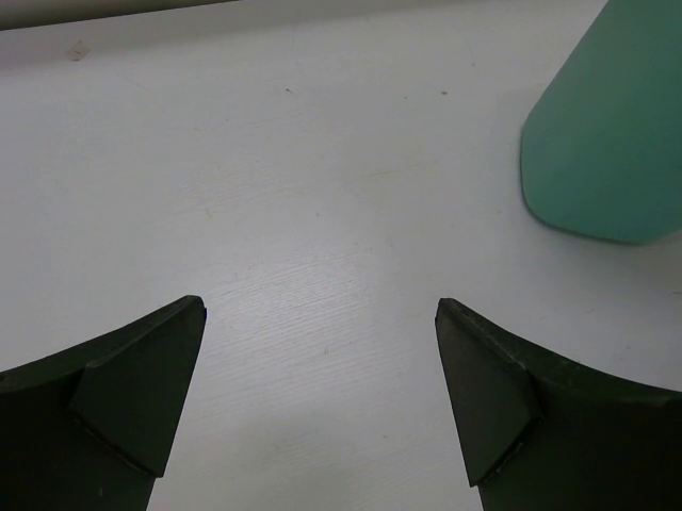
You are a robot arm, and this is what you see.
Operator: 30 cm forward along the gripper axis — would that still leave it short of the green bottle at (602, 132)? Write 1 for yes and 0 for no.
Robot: 0
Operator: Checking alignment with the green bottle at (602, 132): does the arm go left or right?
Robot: right
